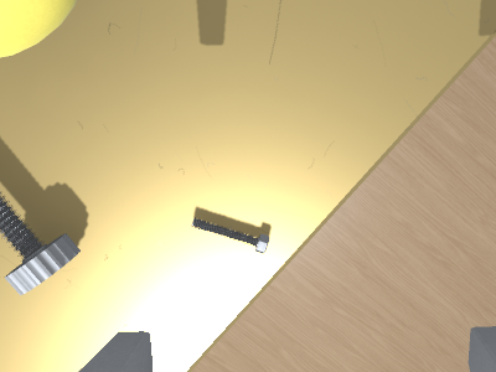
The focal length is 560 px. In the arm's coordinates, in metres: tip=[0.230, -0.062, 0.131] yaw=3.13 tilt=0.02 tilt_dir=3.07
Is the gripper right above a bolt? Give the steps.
Bolt: pixel (234, 234)
Where the gripper would land: (304, 236)
Offset right in the image: about -0.025 m
Offset up in the image: about 0.003 m
Image right, in the arm's axes = (cos(yaw), sin(yaw)) = (cos(3.13), sin(3.13)) = (-1.000, 0.012)
Image up, in the arm's axes = (-sin(yaw), cos(yaw)) = (-0.012, -1.000)
Move = offset right * image right + offset up * image up = -0.025 * (-1.000, 0.012) + 0.003 * (-0.012, -1.000) = (0.025, -0.003) m
New position = tip + move = (0.230, -0.062) + (0.025, -0.003) = (0.255, -0.065) m
Distance to move = sqrt(0.025^2 + (-0.003)^2) = 0.025 m
Lined up (within 0.02 m)? 0.025 >= 0.02, so no
